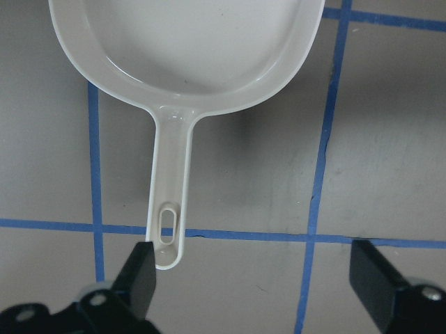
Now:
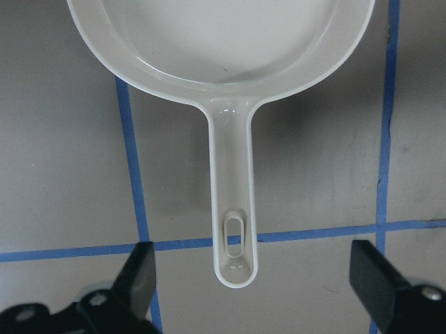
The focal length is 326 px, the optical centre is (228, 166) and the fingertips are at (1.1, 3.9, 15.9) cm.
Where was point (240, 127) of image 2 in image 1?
[183, 134]
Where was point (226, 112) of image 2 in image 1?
[174, 118]
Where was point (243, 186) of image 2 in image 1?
[180, 184]
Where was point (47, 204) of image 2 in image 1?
[12, 177]
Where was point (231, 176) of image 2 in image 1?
[171, 174]
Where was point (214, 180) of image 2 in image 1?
[154, 176]
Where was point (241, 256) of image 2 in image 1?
[171, 244]
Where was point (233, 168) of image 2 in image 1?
[173, 168]
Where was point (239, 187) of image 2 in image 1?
[176, 184]
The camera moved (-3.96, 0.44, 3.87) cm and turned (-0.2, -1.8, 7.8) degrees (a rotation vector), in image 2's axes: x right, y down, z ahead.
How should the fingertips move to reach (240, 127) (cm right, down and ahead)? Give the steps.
Same point in image 1: (183, 134)
Lens distortion: small
Without the rotation = (183, 134) rotated by (0.2, 1.8, -7.8) degrees = (189, 139)
Shift in x = 189 - 240 = -51 px
Pixels from centre = 189 - 228 = -39 px
Depth = (focal length * move right - pixels from centre * move ahead) / shift = (326 * (-3.96) - (-39) * 3.87) / (-51) = (-1290.96 - (-150.93)) / (-51) = -1140.03 / (-51) = 22.4 cm
Right of the camera = (x - centre x) * depth / focal length = (240 - 228) * 22.4 / 326 = 0.8 cm
Down from the camera = (y - centre y) * depth / focal length = (127 - 166) * 22.4 / 326 = -2.7 cm
From the fingertips = (right, down, depth) - fingertips = (0.8, -2.7, 22.4) - (1.1, 3.9, 15.9) = (-0.3, -6.6, 6.5) cm
Between the fingers? no
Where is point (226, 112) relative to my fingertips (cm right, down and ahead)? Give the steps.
Same point in image 1: (174, 118)
Lens distortion: small
Without the rotation = (174, 118) rotated by (0.2, 1.8, -7.8) degrees = (178, 124)
Shift in x = 178 - 226 = -48 px
Pixels from centre = 178 - 228 = -50 px
Depth = (focal length * move right - pixels from centre * move ahead) / shift = (326 * (-3.96) - (-50) * 3.87) / (-48) = (-1290.96 - (-193.5)) / (-48) = -1097.46 / (-48) = 22.9 cm
Right of the camera = (x - centre x) * depth / focal length = (226 - 228) * 22.9 / 326 = -0.1 cm
Down from the camera = (y - centre y) * depth / focal length = (112 - 166) * 22.9 / 326 = -3.8 cm
From the fingertips = (right, down, depth) - fingertips = (-0.1, -3.8, 22.9) - (1.1, 3.9, 15.9) = (-1.2, -7.7, 7.0) cm
Between the fingers? no
